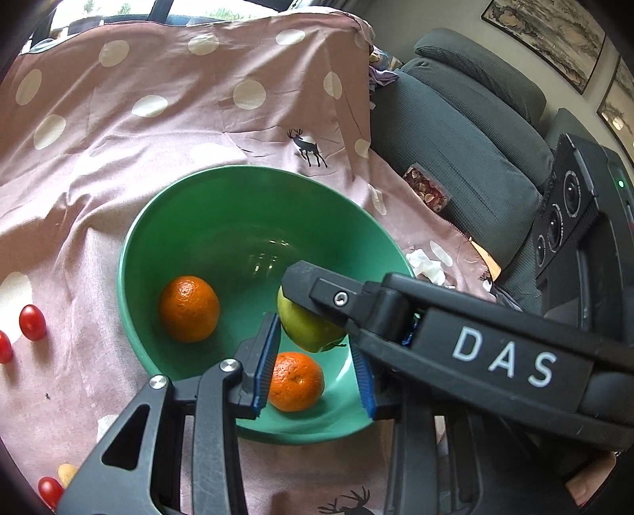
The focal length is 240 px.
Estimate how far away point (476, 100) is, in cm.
55.7
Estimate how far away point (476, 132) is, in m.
0.548
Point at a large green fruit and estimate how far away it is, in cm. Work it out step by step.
Pixel: (311, 331)
Opposite edges: (277, 308), (334, 346)
Span in pixels = √((334 − 277)² + (346 − 308)²) = 69 px
True span ≈ 3.2 cm
Distance = focal length × true span ÷ span in pixels = 240 × 3.2 ÷ 69 = 11.1 cm
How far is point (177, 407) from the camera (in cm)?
6.1
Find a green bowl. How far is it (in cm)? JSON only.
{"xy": [228, 226], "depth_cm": 20.9}
